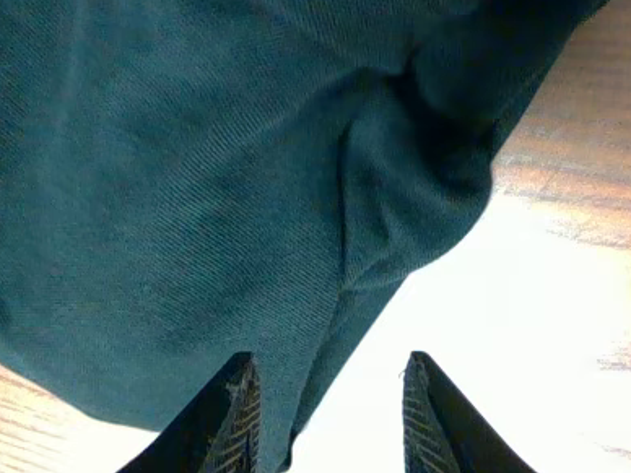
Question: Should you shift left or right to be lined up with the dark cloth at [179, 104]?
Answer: Left

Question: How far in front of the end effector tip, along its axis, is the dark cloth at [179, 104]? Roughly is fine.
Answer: Around 0.07 m

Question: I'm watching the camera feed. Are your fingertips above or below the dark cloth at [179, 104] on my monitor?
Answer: Below

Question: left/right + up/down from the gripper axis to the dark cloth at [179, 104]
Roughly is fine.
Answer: 0.04 m to the left, 0.04 m up

